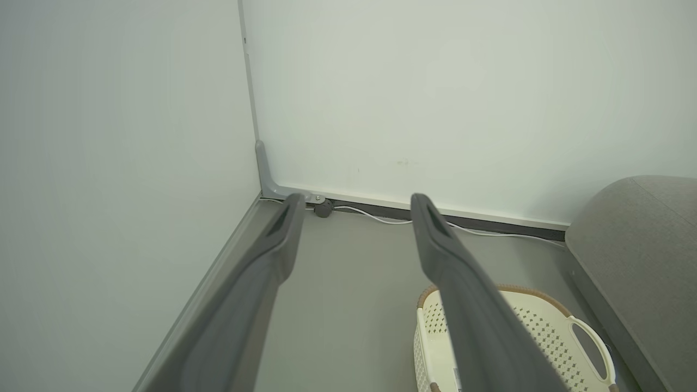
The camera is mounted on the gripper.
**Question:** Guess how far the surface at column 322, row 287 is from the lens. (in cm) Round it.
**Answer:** 58 centimeters

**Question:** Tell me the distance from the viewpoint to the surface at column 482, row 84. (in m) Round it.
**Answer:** 0.57 meters

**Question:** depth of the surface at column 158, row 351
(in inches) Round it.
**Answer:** 16 inches

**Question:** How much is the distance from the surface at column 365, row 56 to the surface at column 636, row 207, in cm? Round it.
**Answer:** 60 centimeters

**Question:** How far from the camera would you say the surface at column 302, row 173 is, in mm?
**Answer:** 734 millimeters

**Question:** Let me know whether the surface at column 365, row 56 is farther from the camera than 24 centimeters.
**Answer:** Yep

